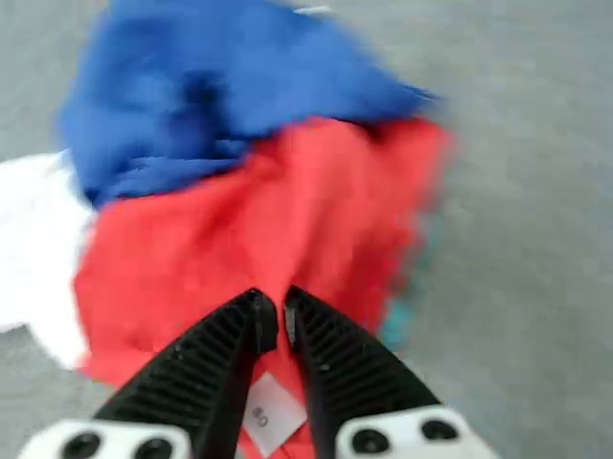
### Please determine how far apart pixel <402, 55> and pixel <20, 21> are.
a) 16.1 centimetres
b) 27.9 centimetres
b

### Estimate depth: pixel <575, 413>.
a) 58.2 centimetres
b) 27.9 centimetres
b

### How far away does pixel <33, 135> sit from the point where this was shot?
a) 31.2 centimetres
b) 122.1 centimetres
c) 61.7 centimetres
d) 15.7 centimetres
a

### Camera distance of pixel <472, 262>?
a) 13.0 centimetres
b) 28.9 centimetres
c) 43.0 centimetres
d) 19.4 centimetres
b

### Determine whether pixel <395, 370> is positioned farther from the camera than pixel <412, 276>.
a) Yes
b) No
b

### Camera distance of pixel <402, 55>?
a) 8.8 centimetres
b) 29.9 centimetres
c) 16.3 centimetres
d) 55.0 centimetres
b

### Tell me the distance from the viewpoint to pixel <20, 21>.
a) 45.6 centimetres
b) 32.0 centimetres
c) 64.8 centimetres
b

